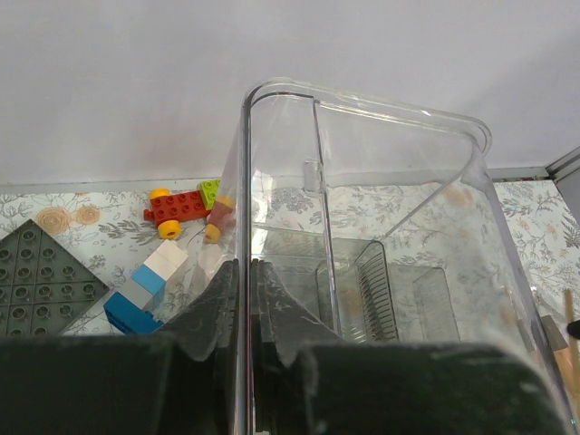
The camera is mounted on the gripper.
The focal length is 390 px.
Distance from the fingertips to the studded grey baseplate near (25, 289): 37 centimetres.
